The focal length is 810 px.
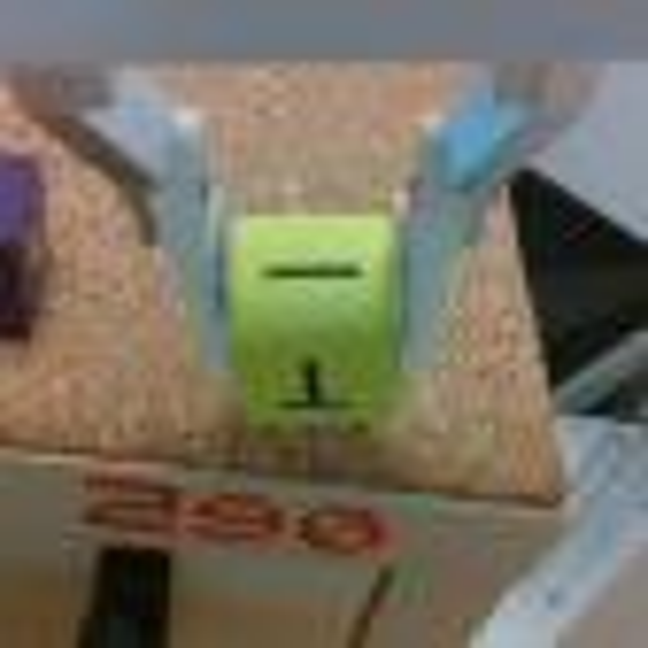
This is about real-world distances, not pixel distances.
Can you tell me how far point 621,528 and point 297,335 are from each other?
0.611 metres

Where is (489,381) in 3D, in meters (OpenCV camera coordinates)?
(0.046, 0.017, 0.236)

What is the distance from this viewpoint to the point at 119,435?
20.4cm

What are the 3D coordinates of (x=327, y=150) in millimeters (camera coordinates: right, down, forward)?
(-1, -64, 298)

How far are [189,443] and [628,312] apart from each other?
65.0 centimetres

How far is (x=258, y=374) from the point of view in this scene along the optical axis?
0.634 ft

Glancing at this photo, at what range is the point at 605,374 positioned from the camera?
0.771m

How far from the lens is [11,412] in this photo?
0.204 metres

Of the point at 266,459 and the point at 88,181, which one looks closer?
the point at 266,459

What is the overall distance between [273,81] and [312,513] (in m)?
0.182

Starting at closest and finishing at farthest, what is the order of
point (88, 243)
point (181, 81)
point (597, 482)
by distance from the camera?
point (88, 243), point (181, 81), point (597, 482)

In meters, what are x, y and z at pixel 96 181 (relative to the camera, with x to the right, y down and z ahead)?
(-0.077, -0.047, 0.267)

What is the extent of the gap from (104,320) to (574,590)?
546 millimetres

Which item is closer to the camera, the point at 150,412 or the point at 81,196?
the point at 150,412

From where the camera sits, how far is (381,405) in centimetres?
21.0

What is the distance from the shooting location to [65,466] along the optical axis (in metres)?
0.203

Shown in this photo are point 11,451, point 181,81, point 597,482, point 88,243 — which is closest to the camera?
point 11,451

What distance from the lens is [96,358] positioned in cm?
21.9

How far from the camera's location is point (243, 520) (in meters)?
0.221

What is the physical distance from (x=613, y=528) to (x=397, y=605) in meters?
0.507

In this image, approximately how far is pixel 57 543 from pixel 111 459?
0.158ft

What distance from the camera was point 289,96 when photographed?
1.041 feet
